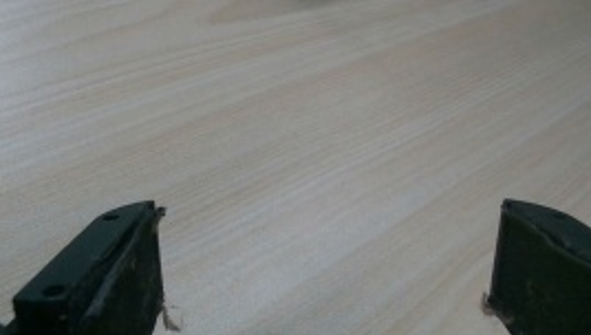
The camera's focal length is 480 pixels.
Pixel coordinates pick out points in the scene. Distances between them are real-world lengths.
[INFO] distance between point (109, 300) and point (60, 51): 16.0 cm
[INFO] distance between point (109, 303) and point (532, 42): 29.5 cm
[INFO] distance between point (508, 164) and point (122, 16): 18.9 cm
